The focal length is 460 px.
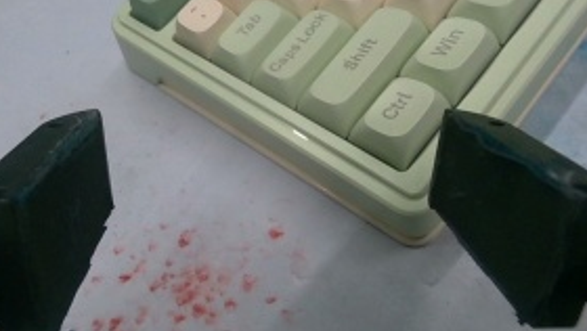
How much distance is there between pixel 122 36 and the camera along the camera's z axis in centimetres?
16.9

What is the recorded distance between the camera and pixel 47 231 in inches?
2.92

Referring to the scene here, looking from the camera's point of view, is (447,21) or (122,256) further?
(122,256)

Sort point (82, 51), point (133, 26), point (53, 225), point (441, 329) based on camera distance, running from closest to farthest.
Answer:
point (53, 225) → point (441, 329) → point (133, 26) → point (82, 51)

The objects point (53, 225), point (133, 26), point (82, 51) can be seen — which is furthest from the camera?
point (82, 51)

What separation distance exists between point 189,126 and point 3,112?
11.0cm

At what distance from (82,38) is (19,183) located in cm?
17.8

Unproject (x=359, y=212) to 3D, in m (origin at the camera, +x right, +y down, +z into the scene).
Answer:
(0.019, 0.014, 0.138)

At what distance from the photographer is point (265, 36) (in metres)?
0.144

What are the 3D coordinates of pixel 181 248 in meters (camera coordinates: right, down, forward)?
(-0.038, 0.028, 0.151)

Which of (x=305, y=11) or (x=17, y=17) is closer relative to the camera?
(x=305, y=11)

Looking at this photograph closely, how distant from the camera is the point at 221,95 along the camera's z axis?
14.6 centimetres

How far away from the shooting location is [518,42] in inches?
5.10

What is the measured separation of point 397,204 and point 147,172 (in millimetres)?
97

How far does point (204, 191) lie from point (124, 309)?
4.7 cm

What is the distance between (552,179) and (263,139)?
8.9cm

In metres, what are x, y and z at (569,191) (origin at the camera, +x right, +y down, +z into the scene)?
(0.042, 0.004, 0.074)

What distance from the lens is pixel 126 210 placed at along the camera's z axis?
0.538ft

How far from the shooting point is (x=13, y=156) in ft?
0.262

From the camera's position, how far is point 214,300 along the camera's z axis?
0.139 meters

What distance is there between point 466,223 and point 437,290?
0.118 ft

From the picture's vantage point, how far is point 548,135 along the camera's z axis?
13.8 centimetres

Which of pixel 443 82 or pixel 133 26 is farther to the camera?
pixel 133 26
